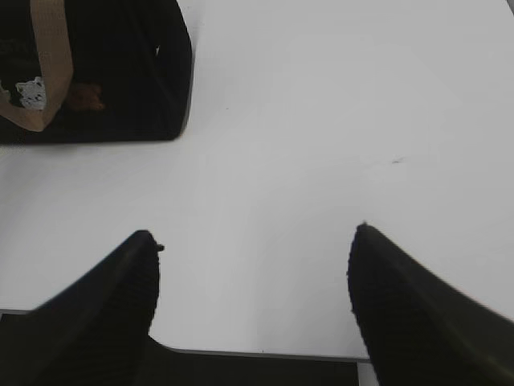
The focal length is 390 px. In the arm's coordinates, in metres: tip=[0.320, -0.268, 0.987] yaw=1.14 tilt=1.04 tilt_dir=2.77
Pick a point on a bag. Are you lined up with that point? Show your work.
Bag: at (121, 72)
Spot straight below the gripper: (279, 376)
Error right in the image ≈ -0.130 m
Error up in the image ≈ 0.243 m
Image right, in the arm's axes = (cos(yaw), sin(yaw)) = (cos(1.14), sin(1.14)) = (0.418, 0.909)
Image up, in the arm's axes = (-sin(yaw), cos(yaw)) = (-0.909, 0.418)
Move = error right × image right + error up × image up = -0.130 × (0.418, 0.909) + 0.243 × (-0.909, 0.418) = (-0.275, -0.017) m
Goal = tip + move = (0.320, -0.268) + (-0.275, -0.017) = (0.045, -0.285) m
Distance to move = √((-0.275)² + (-0.017)²) = 0.276 m
Lined up (within 0.02 m)? 0.276 ≥ 0.02, so no
